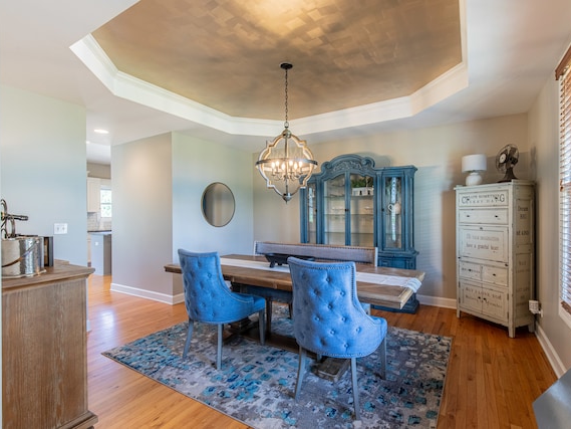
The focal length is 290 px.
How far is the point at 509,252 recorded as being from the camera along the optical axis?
2844 mm

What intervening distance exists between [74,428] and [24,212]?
2224 mm

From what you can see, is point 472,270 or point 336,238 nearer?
point 472,270

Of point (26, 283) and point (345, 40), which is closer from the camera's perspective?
point (26, 283)

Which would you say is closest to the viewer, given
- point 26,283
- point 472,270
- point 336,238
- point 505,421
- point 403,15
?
point 26,283

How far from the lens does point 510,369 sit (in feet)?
7.37

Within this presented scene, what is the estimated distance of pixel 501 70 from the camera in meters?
2.32

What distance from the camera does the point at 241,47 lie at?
248 cm

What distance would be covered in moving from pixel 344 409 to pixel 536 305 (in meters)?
2.29

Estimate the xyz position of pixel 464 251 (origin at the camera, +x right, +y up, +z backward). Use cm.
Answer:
(205, -43, -327)

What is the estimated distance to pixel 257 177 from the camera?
5.42 meters

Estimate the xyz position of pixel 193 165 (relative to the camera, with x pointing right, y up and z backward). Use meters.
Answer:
(-1.37, 0.73, -4.39)

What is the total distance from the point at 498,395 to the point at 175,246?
3779mm

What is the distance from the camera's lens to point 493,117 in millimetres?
3418

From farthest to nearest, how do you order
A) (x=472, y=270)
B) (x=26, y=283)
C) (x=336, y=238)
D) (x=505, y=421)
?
(x=336, y=238) → (x=472, y=270) → (x=505, y=421) → (x=26, y=283)

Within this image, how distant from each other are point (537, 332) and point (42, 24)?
4.73 meters

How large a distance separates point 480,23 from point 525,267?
2.39m

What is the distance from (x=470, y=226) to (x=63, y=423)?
3.74 meters

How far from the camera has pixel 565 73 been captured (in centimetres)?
202

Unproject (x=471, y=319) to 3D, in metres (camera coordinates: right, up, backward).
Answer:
(2.15, -1.22, -3.29)

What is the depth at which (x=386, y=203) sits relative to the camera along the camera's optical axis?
3.83 metres

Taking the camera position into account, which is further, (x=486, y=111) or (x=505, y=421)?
(x=486, y=111)

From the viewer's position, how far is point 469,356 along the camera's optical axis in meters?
2.48
